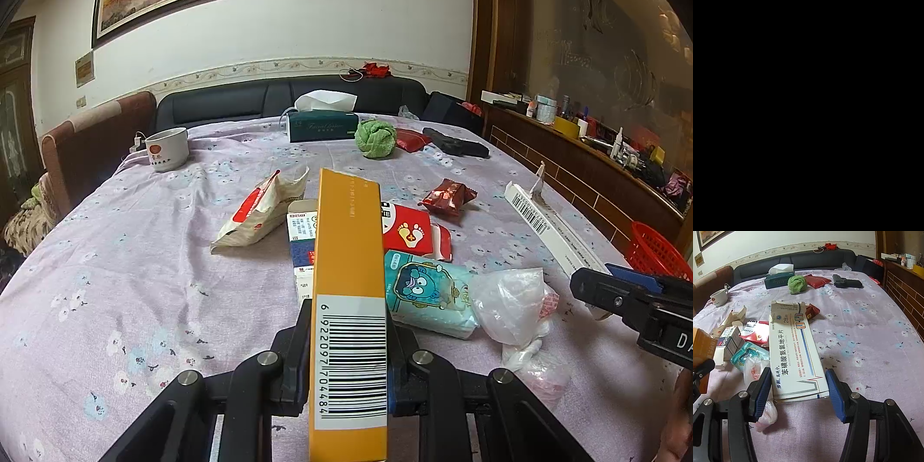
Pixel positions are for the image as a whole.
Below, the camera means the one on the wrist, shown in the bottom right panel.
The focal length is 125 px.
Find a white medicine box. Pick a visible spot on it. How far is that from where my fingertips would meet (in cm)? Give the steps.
Where the fingertips would meet: pixel (799, 372), depth ~ 12.9 cm
White medicine box: pixel (794, 352), depth ~ 12.6 cm
Ahead = object depth - fingertip depth = 12.6 - 12.9 = -0.3 cm
Right of the fingertips ~ -0.5 cm
Down from the fingertips ~ -2.2 cm
Straight-line distance = sqrt(ahead**2 + right**2 + down**2) = sqrt((-0.3)**2 + (-0.5)**2 + (-2.2)**2) = 2.3 cm
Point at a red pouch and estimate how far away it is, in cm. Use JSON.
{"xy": [817, 280], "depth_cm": 47.8}
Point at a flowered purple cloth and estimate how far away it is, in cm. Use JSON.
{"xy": [871, 340], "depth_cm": 21.6}
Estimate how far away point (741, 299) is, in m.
0.500
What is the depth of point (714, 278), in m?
1.382
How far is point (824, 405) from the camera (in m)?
0.145
